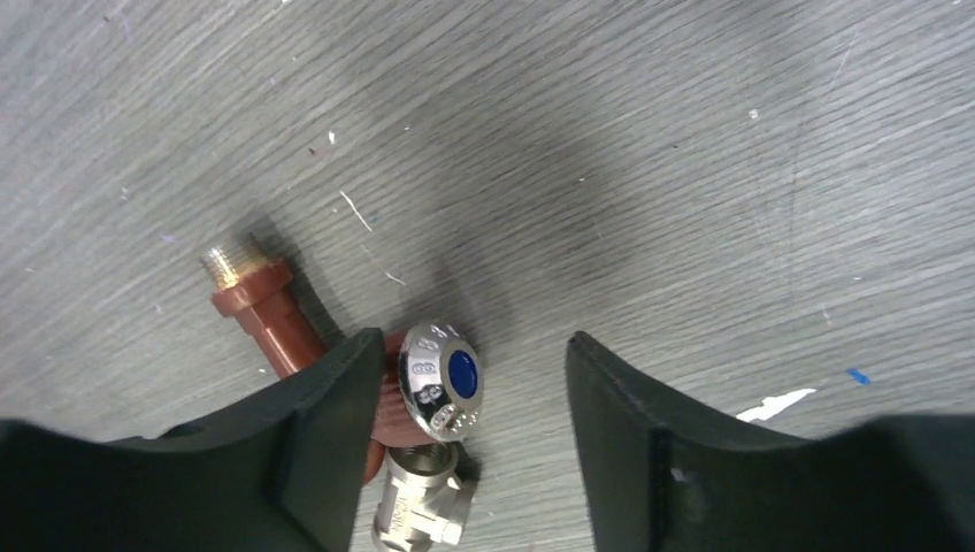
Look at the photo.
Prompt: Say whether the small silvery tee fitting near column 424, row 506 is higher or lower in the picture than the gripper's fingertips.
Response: lower

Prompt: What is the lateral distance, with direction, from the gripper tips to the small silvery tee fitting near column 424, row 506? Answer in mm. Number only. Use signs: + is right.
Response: -18

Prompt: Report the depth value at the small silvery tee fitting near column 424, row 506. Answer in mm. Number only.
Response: 180

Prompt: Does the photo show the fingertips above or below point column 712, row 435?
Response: above

